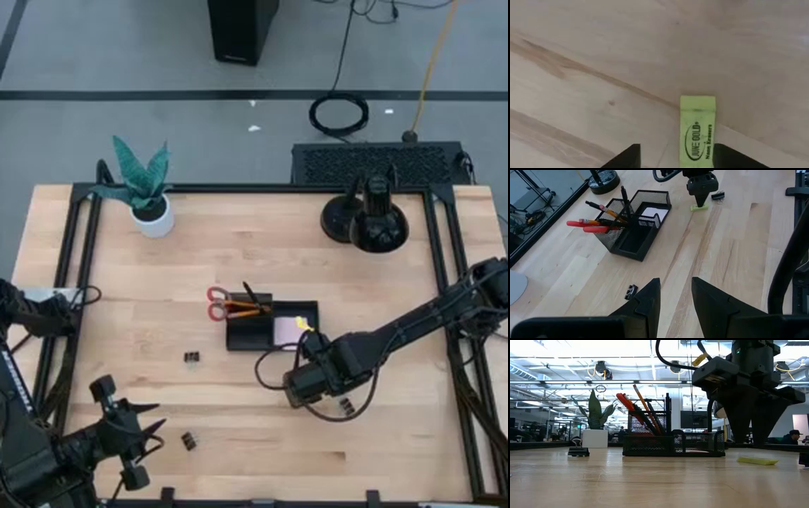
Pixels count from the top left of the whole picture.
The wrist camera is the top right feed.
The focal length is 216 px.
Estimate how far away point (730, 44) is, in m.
0.11
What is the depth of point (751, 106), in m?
0.12
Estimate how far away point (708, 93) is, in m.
0.12
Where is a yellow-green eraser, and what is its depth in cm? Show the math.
Pixel: (698, 133)
Edge pixels: (679, 135), (714, 136)
Apparent size = √((714 - 679)² + (136 - 135)²) = 35 px
Physical size ≈ 2.0 cm
Depth = focal length · physical size / apparent size = 216 · 2.0 / 35 = 12.3 cm
